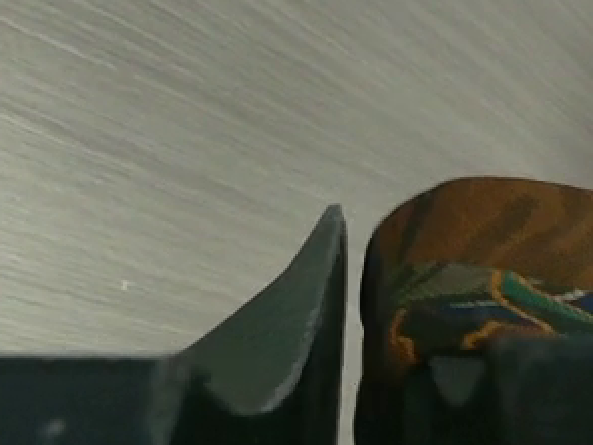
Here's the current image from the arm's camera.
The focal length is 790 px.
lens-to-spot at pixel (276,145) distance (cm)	42.0
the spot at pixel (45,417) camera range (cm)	4.1
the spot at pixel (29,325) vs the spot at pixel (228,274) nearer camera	spot at pixel (29,325)
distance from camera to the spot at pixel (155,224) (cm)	38.5
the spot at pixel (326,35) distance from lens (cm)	42.6
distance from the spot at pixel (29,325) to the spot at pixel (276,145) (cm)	14.6
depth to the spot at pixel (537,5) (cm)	54.1
